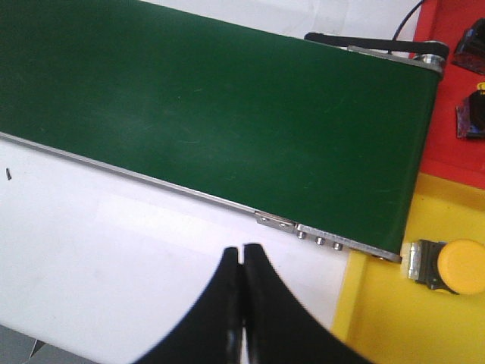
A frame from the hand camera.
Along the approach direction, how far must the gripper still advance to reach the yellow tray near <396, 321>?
approximately 155 mm
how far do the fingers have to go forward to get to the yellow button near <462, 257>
approximately 119 mm
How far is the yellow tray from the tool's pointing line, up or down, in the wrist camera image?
down 160 mm
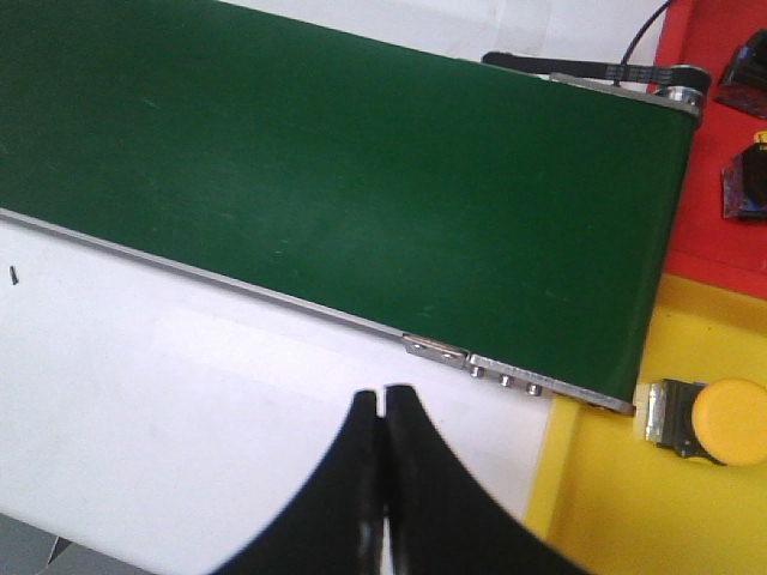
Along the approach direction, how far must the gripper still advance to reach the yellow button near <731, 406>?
approximately 119 mm
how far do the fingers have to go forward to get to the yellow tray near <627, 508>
approximately 155 mm
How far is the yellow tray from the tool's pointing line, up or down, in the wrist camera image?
down 160 mm
